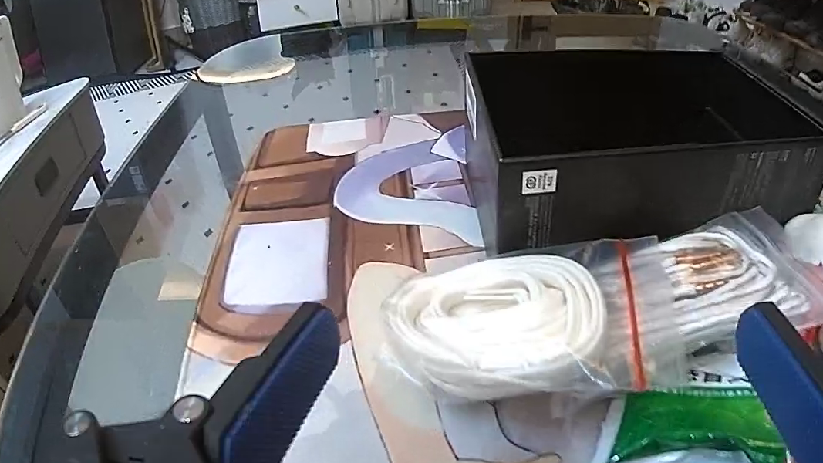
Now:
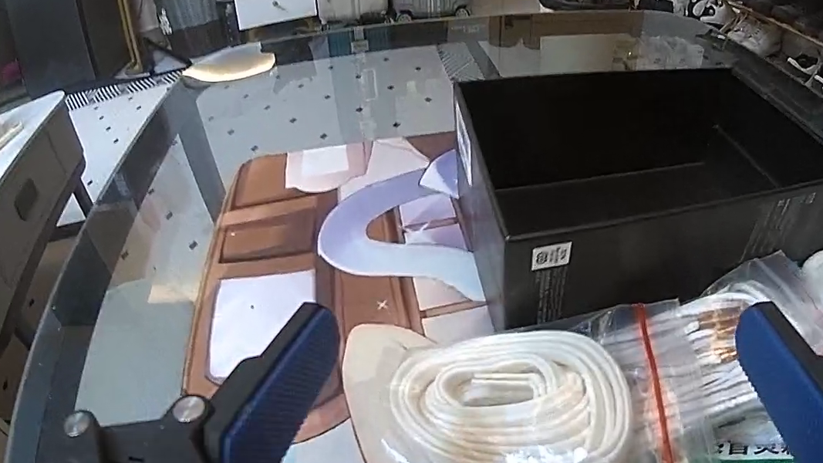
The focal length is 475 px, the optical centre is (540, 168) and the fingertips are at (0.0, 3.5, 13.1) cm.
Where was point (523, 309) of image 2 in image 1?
[514, 235]
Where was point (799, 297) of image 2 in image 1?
[777, 248]
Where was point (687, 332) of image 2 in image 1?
[664, 266]
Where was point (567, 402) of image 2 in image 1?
[548, 311]
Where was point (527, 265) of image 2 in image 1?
[517, 189]
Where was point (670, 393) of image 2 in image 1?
[645, 314]
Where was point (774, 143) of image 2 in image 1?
[759, 118]
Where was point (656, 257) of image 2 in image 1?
[637, 196]
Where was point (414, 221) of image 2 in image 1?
[424, 180]
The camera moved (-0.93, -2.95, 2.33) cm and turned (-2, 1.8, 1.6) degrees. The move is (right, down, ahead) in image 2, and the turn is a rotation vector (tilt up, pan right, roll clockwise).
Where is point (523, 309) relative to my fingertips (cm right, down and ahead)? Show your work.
Same point in image 1: (514, 235)
Lens distortion: small
Corrected for the turn = (514, 235) rotated by (2, -1.8, -1.6) degrees = (501, 219)
Shift in y = 219 − 309 = -90 px
Pixels from centre = 219 − 168 = 51 px
Depth = (focal length × move down − pixels from centre × move ahead) ÷ shift = (475 × (-2.95) − 51 × 2.33) ÷ (-90) = (-1401.25 − 118.83) ÷ (-90) = -1520.08 ÷ (-90) = 16.9 cm
Right of the camera ≈ -0.6 cm
Down from the camera ≈ 5.2 cm
Offset = (right, down, depth) − fingertips = (-0.6, 5.2, 16.9) − (0.0, 3.5, 13.1) = (-0.6, 1.7, 3.8) cm
Between the fingers? no
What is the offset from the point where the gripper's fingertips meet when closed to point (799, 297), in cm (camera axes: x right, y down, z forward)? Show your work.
Same point in image 1: (777, 248)
Lens distortion: too large to triangulate
Estimated depth ≈ 16.8 cm
Right of the camera ≈ 10.6 cm
Down from the camera ≈ 5.3 cm
Offset = (right, down, depth) − fingertips = (10.6, 5.3, 16.8) − (0.0, 3.5, 13.1) = (10.6, 1.8, 3.7) cm
Between the fingers? no
